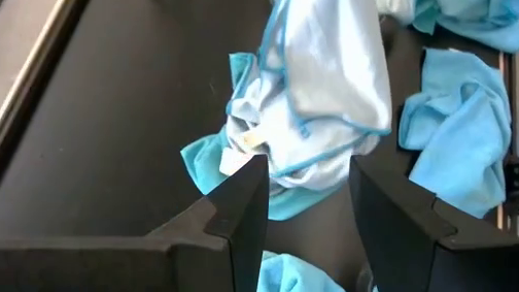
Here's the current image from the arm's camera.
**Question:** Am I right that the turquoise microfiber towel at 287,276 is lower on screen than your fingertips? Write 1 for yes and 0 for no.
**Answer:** 1

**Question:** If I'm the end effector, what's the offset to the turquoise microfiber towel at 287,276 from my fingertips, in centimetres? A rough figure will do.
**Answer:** left: 0, then down: 27, then forward: 21

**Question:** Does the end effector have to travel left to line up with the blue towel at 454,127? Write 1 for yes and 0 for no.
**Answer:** 0

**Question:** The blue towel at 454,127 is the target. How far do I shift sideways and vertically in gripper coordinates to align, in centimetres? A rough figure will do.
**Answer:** right: 23, then down: 12

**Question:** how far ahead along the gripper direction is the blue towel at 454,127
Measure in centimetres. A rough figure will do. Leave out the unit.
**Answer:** 33

